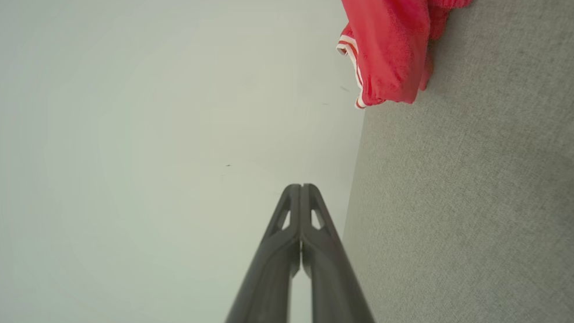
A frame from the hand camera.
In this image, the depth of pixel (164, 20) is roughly 47 centimetres.
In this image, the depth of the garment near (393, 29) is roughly 16 centimetres.
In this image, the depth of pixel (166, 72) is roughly 50 centimetres.
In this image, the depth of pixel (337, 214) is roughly 66 centimetres.
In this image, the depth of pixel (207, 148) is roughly 57 centimetres.
